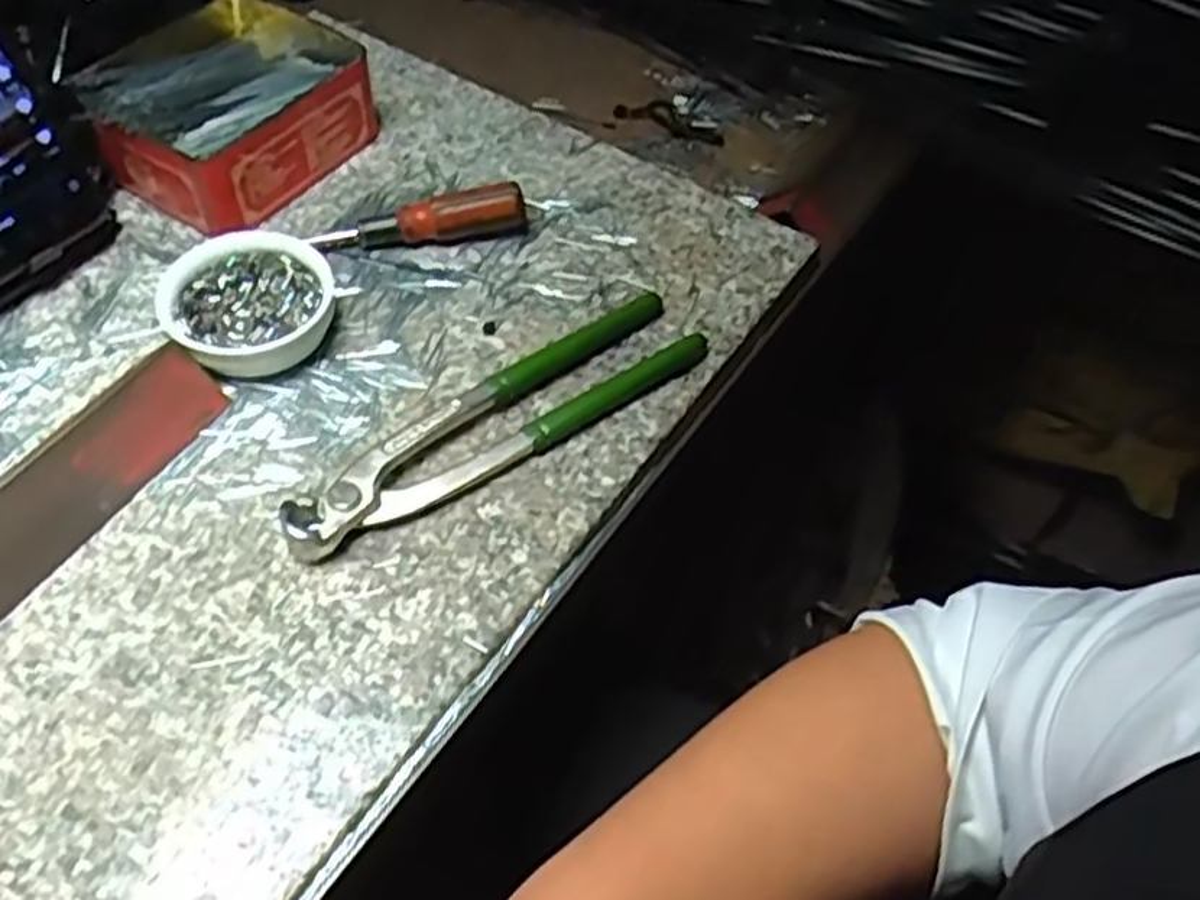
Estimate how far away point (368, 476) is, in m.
0.41
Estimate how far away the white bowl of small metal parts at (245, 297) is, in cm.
44.5
